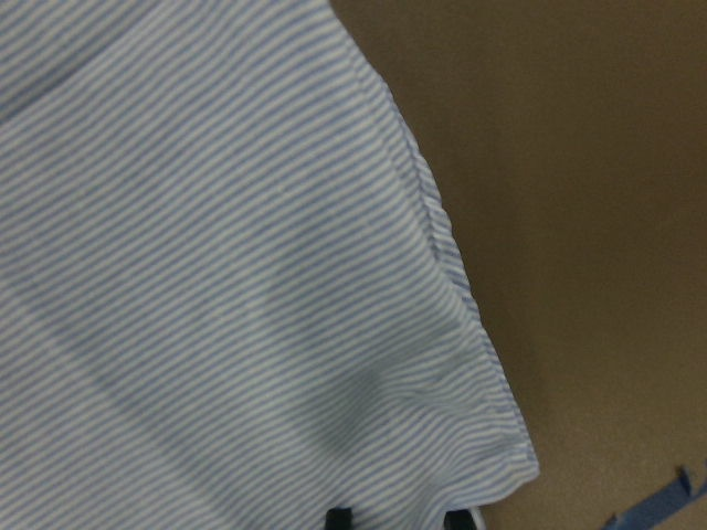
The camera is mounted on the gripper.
Input: Work out whether the spot at pixel (503, 260) or the spot at pixel (327, 266) is the more distant one. Answer in JSON.
Output: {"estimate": "spot at pixel (503, 260)"}
Input: Quick one: depth of the spot at pixel (337, 297) in inches? Roughly is fine. Answer in JSON.
Output: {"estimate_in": 5}
Input: Depth of the spot at pixel (86, 124) from the viewer in inches? Roughly is fine. Answer in JSON.
Output: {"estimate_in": 5}
Input: Tell me the distance from the camera to the spot at pixel (134, 409). Report lengths in inches. Roughly is fine. Answer in JSON.
Output: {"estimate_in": 5}
